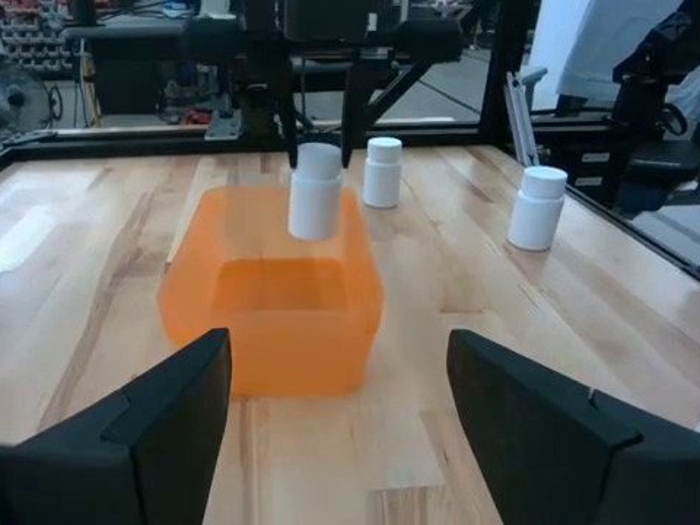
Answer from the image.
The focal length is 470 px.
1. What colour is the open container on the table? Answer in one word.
Orange
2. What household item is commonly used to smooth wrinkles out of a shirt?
A clothes iron
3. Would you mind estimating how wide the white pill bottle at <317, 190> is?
0.039 m
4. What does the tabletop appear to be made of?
The tabletop appears to be made of wood.
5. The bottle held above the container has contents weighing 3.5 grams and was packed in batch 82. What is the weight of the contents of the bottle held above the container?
3.5 grams
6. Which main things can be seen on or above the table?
Bottles, a bin and robot grippers
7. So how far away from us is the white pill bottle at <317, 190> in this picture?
0.364 m
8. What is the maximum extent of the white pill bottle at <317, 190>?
0.074 m
